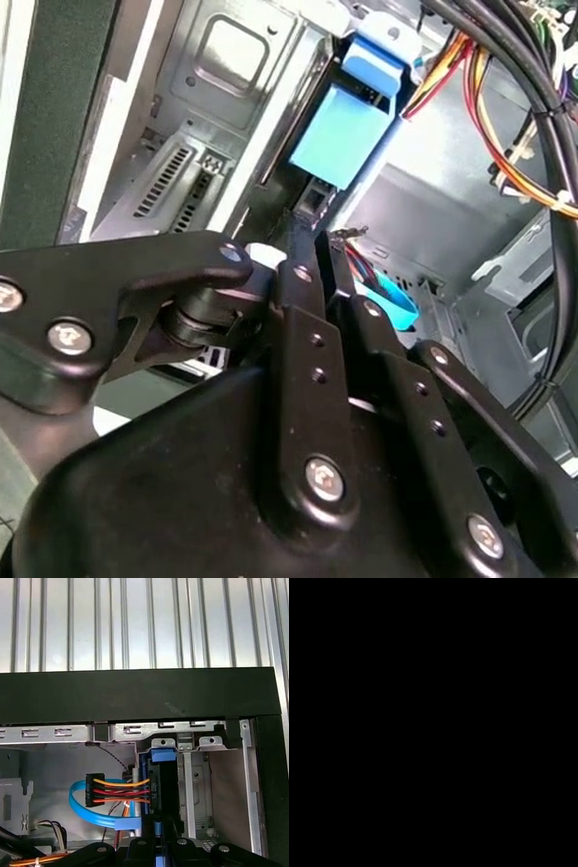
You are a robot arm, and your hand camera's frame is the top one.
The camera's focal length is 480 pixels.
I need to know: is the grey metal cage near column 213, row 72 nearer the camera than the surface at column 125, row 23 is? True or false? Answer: false
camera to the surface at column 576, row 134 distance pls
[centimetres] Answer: around 27.2 centimetres
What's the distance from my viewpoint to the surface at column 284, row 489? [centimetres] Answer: around 6.1 centimetres
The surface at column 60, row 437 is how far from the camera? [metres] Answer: around 0.067 metres
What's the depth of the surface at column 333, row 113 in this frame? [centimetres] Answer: around 13.8 centimetres
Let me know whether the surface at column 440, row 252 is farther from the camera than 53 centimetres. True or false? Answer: false
